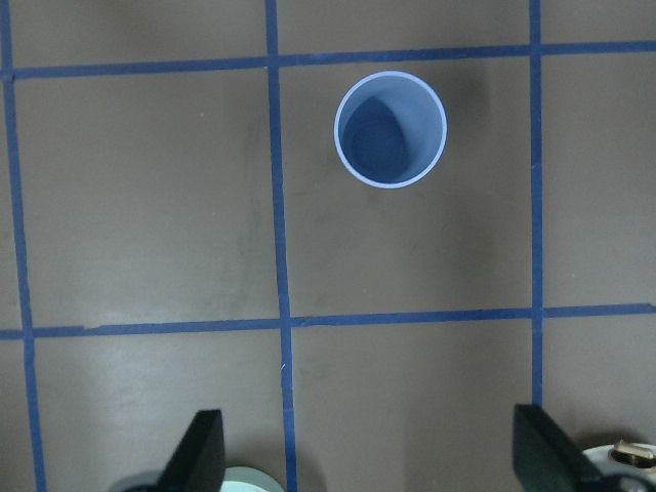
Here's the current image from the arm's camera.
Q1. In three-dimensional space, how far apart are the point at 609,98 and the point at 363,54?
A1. It's about 22.4 cm.

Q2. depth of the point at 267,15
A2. 42.2 cm from the camera.

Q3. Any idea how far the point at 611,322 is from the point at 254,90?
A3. The distance is about 39.3 cm.

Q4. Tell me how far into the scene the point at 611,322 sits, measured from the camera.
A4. Depth: 44.5 cm.

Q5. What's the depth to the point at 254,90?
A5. Around 42.8 cm.

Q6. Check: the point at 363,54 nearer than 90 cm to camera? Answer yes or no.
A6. Yes

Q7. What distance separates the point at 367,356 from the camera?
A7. Depth: 44.9 cm.

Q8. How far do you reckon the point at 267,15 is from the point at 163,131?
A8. Estimated: 13.9 cm.

